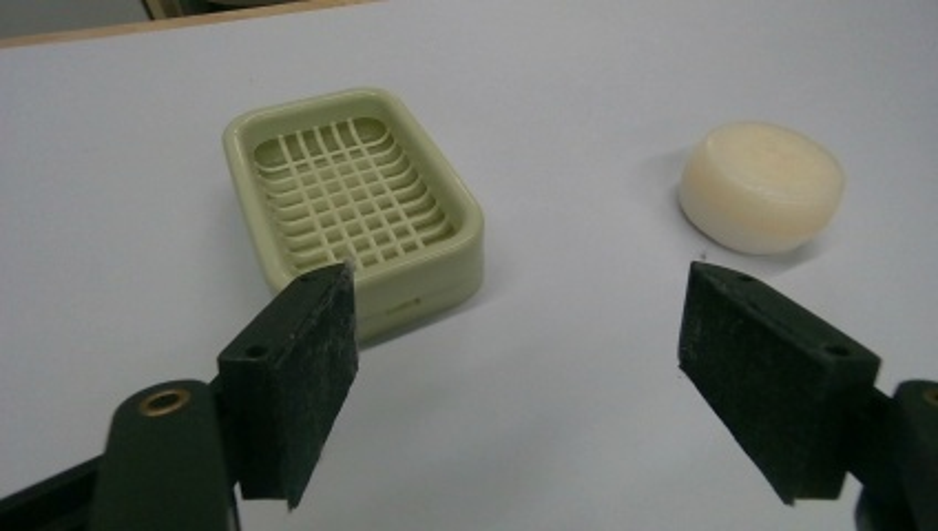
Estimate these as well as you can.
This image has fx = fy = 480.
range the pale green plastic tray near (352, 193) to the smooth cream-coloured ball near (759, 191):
17.6 centimeters
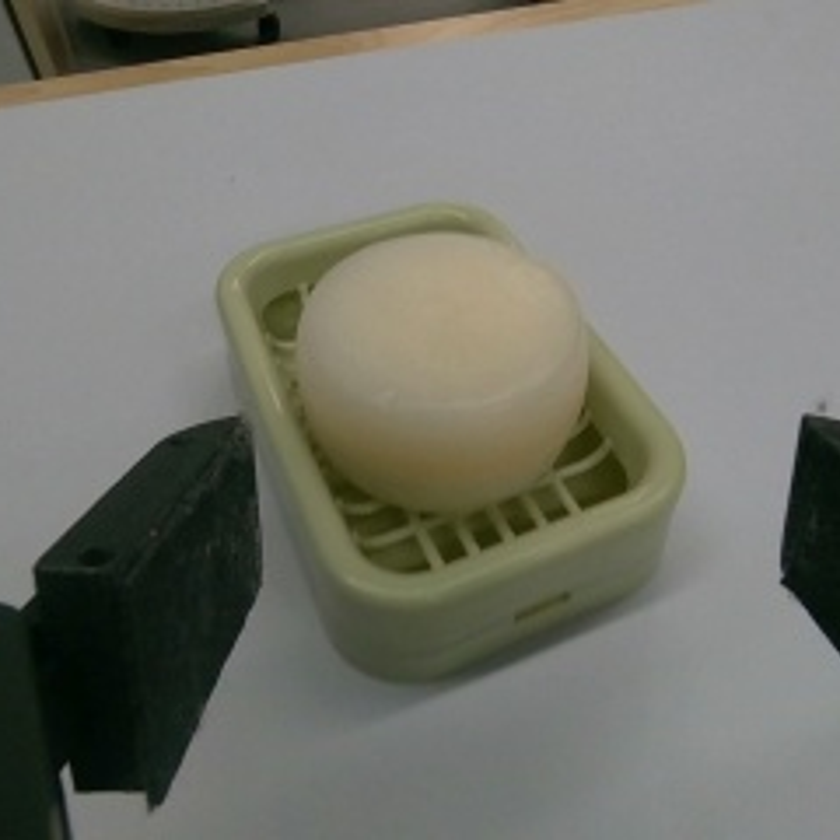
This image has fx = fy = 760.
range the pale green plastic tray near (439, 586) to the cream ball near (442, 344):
5.0 centimeters
